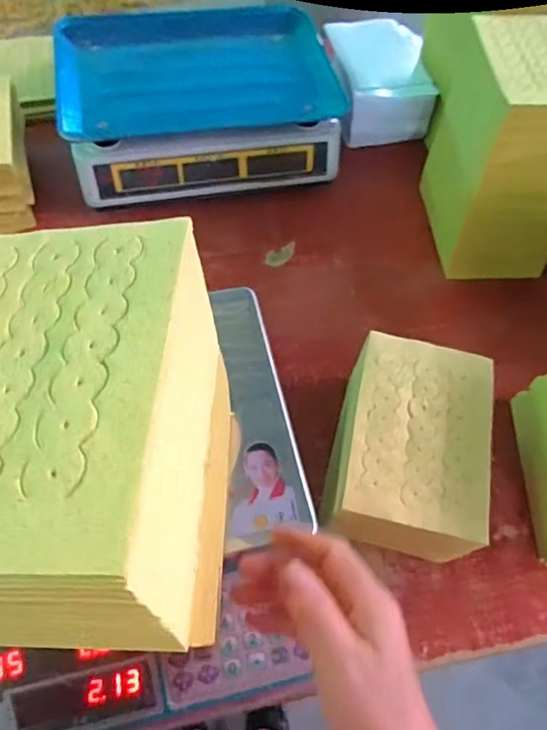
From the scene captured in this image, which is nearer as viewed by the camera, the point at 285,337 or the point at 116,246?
the point at 116,246

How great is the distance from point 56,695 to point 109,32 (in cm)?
72.7

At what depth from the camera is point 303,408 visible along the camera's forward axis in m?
0.52

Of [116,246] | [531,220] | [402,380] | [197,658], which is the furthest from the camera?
[531,220]

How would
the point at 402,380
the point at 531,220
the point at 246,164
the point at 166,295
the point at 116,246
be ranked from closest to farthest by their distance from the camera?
the point at 166,295
the point at 116,246
the point at 402,380
the point at 531,220
the point at 246,164

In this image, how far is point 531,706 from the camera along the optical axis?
1121 millimetres

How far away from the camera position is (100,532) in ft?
0.52

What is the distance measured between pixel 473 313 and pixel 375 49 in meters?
0.41

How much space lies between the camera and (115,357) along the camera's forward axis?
0.20 meters

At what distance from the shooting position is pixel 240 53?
65.2cm

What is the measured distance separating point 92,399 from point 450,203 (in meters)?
0.53

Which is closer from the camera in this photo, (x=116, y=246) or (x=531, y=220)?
(x=116, y=246)

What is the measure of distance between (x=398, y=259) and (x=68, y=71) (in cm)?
44.6

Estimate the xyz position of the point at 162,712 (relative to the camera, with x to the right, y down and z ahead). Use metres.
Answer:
(-0.078, 0.245, 0.361)

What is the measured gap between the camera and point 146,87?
0.61 m

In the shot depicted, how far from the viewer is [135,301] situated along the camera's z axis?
216 mm

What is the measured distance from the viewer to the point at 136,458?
0.565ft

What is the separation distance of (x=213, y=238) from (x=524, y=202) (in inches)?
13.67

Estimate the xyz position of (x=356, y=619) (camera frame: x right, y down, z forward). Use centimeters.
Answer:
(4.6, 14.0, 28.1)

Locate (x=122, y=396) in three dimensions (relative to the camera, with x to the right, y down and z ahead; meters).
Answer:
(-0.055, 0.011, 0.186)

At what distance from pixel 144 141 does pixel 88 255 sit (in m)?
0.41

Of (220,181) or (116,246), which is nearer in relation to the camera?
(116,246)

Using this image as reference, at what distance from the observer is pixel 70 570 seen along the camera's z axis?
153mm
